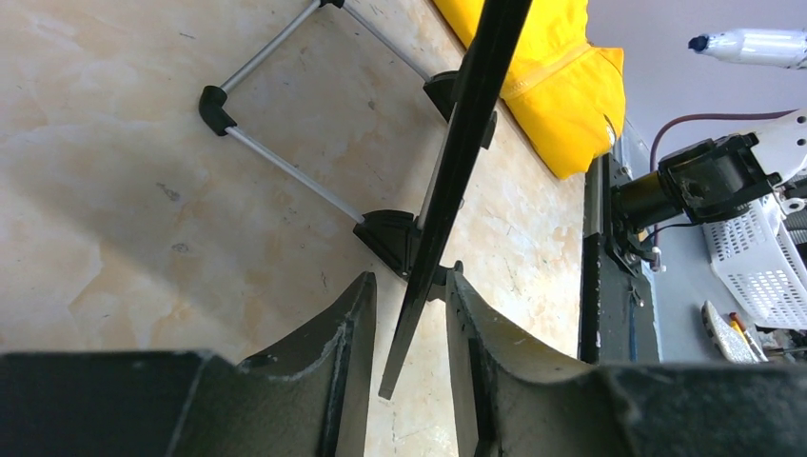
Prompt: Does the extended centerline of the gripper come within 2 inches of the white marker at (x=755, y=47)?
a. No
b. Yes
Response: a. No

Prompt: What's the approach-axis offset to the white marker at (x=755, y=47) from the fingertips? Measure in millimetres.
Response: 17 millimetres

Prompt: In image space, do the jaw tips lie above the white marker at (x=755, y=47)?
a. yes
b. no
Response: b. no

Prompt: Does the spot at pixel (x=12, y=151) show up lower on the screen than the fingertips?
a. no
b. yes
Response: a. no

